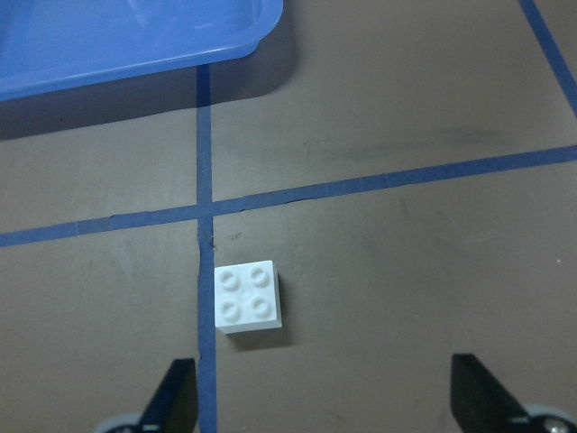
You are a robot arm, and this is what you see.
In order to align with the block @ x=247, y=306, should the arm translate left or right?
left
The block @ x=247, y=306 — how far ahead of the fingertips along the approach axis (inches)? Round it.
2 in
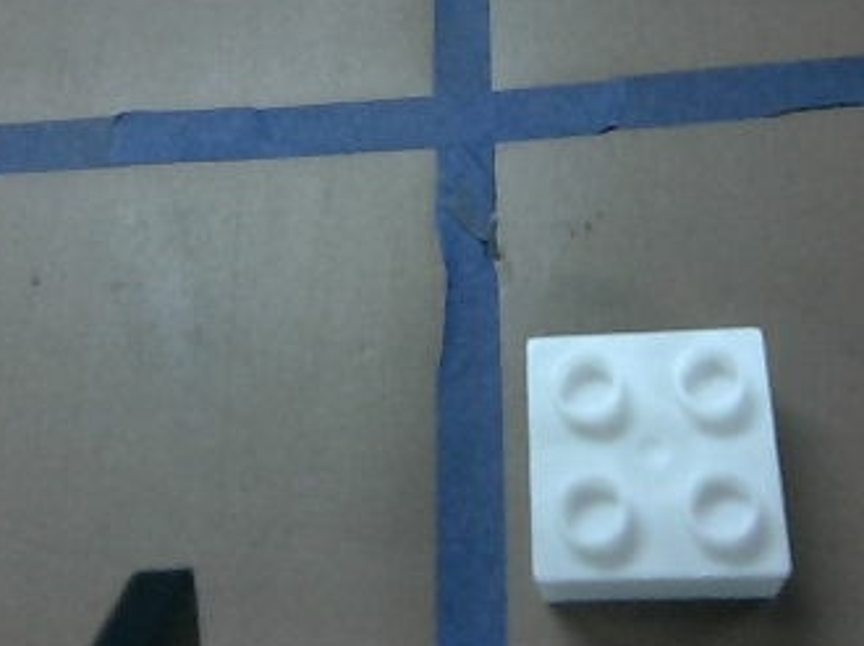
In order to align with the block @ x=655, y=464, should the arm translate left or right?
right
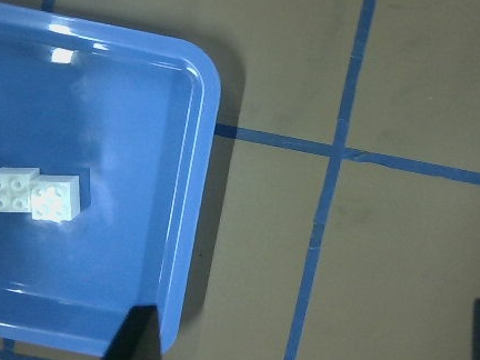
In order to align with the block @ x=9, y=182, should the arm translate left or right?
left
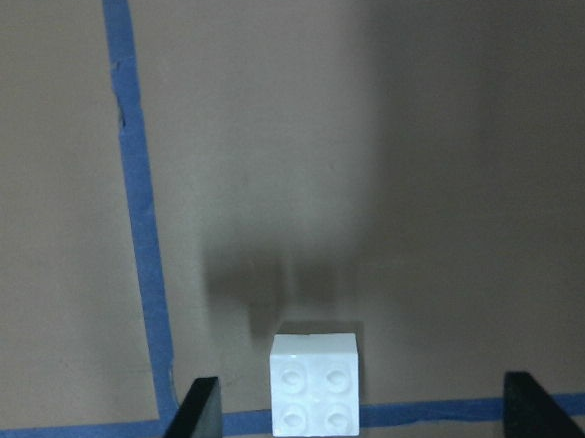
In order to align with the block @ x=314, y=367, should the arm translate left or right?
left
